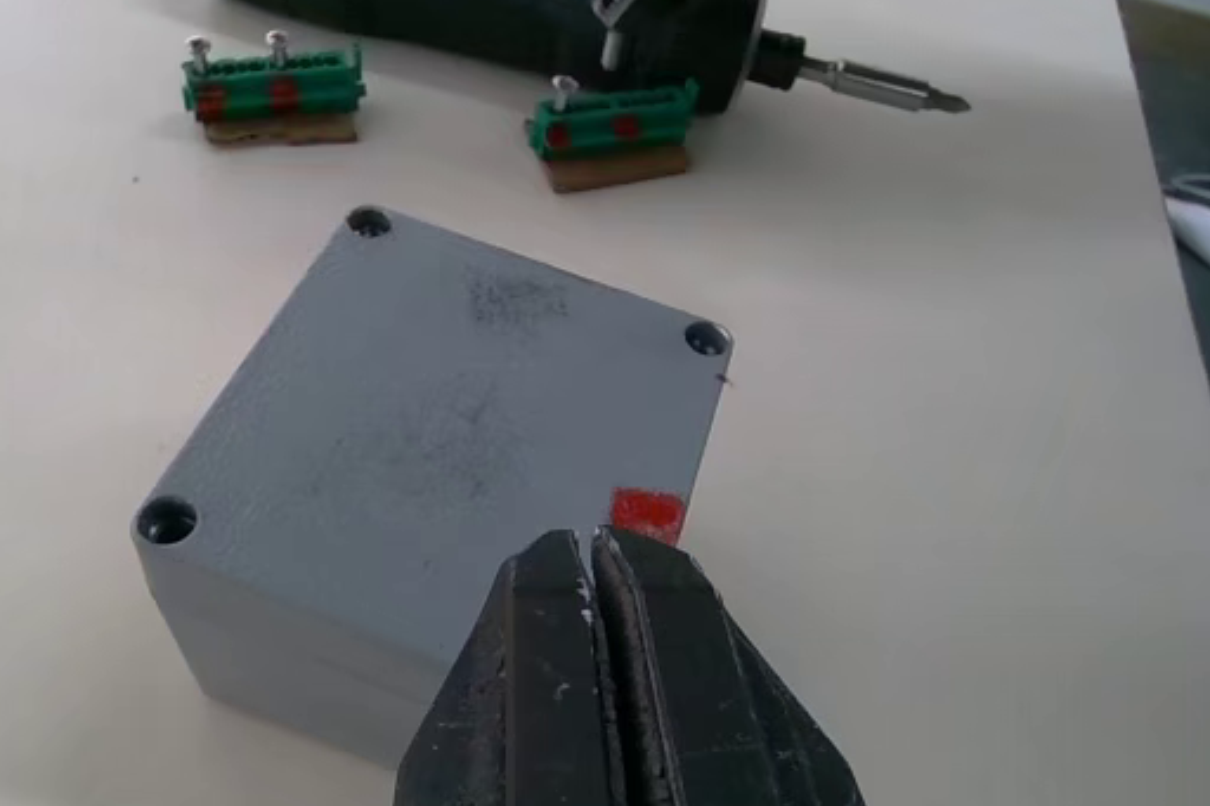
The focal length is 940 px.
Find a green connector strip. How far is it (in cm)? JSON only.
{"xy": [641, 119], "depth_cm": 23.9}
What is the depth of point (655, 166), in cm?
24.6
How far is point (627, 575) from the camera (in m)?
0.08
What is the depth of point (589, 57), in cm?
25.1
